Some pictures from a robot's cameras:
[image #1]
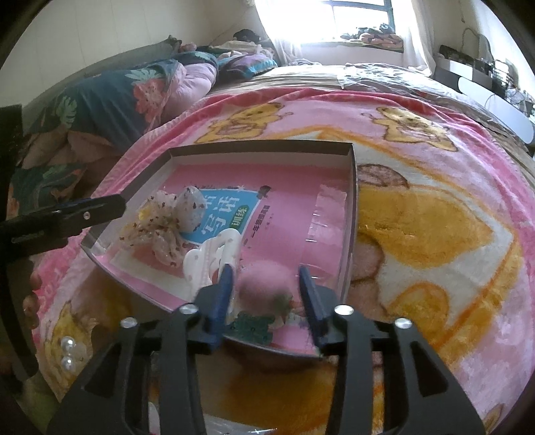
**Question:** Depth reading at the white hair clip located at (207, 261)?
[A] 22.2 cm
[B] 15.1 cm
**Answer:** [B]

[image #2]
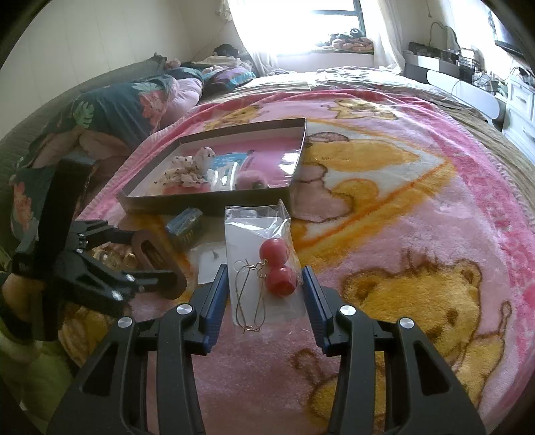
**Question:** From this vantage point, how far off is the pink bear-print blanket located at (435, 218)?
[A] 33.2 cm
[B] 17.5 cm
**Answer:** [B]

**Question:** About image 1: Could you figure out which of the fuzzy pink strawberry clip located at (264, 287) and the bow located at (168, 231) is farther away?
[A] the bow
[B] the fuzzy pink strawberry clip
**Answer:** [A]

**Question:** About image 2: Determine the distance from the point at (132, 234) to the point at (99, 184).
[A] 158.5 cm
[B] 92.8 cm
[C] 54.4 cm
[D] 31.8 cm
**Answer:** [C]

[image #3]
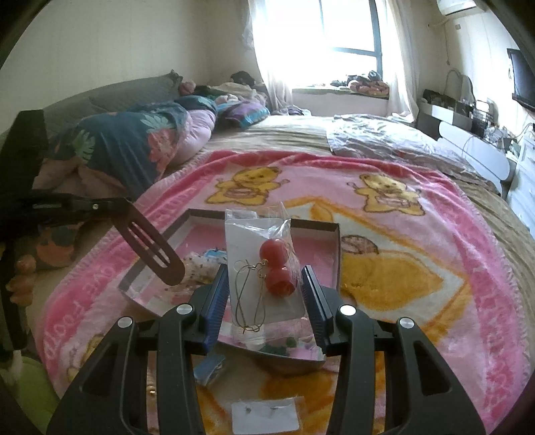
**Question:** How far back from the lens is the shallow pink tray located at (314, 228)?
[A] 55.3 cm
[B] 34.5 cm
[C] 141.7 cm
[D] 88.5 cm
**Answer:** [B]

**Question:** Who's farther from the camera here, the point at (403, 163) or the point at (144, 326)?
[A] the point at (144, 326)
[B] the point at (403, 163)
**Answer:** [B]

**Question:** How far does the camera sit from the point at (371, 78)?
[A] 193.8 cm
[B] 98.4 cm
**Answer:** [A]

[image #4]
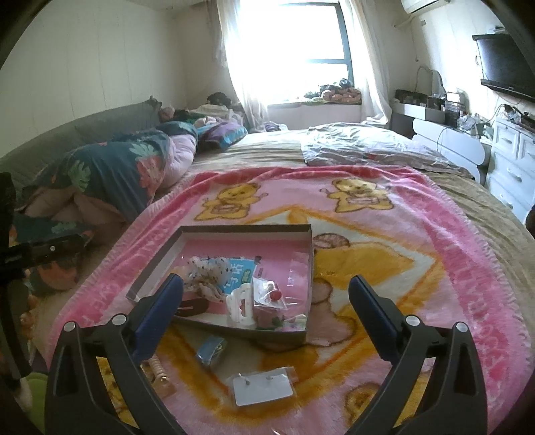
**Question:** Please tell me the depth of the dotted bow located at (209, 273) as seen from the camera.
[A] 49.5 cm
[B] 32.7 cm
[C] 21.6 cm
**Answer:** [B]

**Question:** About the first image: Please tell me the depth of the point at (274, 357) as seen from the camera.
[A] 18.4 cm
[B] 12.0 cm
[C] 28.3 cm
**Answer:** [B]

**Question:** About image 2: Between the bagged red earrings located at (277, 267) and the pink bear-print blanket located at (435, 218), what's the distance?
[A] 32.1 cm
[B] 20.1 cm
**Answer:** [B]

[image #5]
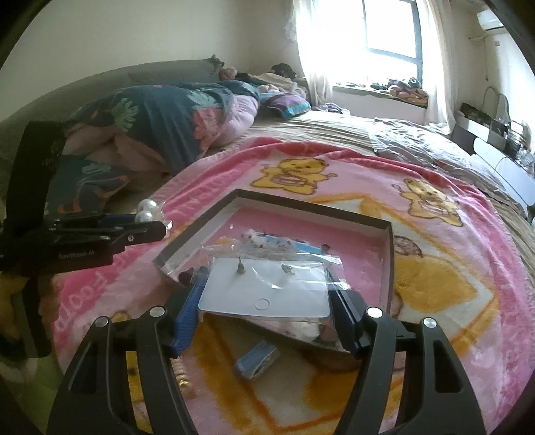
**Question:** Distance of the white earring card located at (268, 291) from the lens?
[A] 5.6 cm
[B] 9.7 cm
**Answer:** [B]

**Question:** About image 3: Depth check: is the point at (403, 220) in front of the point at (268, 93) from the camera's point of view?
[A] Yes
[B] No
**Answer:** [A]

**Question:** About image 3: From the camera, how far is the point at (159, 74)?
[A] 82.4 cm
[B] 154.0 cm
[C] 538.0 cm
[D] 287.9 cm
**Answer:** [B]

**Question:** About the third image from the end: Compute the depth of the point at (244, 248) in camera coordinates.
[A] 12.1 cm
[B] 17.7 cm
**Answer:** [A]

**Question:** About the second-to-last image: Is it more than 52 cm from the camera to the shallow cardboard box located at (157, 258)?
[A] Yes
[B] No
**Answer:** [B]

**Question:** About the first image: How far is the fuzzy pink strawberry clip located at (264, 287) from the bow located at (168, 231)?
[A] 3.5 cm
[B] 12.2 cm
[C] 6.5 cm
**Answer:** [B]

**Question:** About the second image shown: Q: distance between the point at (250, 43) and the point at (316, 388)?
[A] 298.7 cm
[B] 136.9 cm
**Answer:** [A]

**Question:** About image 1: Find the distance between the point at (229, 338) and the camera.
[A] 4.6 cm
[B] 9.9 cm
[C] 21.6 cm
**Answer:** [B]

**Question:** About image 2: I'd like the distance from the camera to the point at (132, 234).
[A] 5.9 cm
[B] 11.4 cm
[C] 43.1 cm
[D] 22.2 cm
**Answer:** [D]

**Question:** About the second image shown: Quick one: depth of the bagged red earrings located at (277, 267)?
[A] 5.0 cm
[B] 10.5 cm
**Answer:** [B]

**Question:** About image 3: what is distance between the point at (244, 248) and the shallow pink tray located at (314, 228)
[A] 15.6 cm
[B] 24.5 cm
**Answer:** [B]

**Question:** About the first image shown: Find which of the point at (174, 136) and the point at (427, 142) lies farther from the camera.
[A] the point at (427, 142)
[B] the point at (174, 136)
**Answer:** [B]

